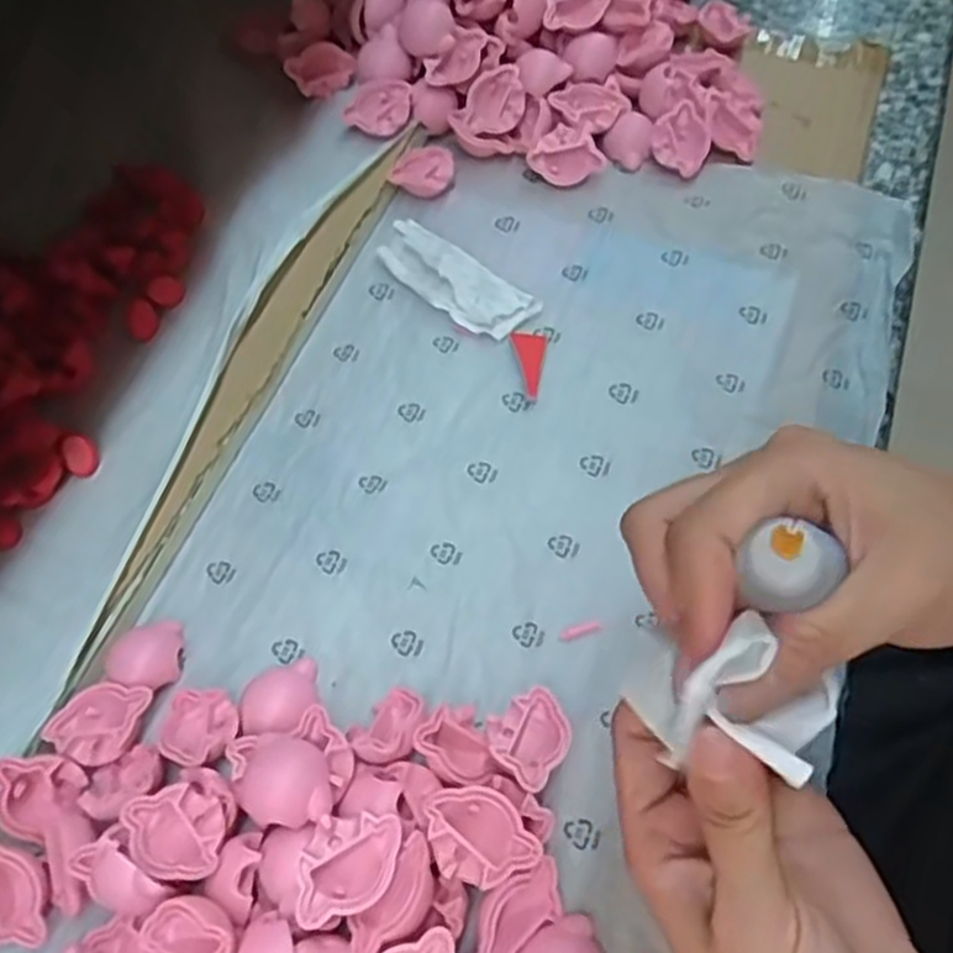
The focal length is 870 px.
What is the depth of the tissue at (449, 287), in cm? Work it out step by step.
Endpoints: (393, 223), (535, 316)
True size ~ 7.8 cm
Apparent size = sqrt((535 - 393)**2 + (316 - 223)**2) = 170 px
Distance = focal length * true size / apparent size = 870 * 7.8 / 170 = 39.9 cm
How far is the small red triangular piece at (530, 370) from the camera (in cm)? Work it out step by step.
Endpoints: (537, 333), (530, 402)
True size ~ 3.0 cm
Apparent size = sqrt((537 - 530)**2 + (402 - 333)**2) = 69 px
Distance = focal length * true size / apparent size = 870 * 3.0 / 69 = 37.8 cm
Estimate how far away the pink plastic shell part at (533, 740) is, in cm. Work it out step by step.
Endpoints: (489, 718), (545, 786)
True size ~ 3.0 cm
Apparent size = sqrt((545 - 489)**2 + (786 - 718)**2) = 88 px
Distance = focal length * true size / apparent size = 870 * 3.0 / 88 = 29.7 cm
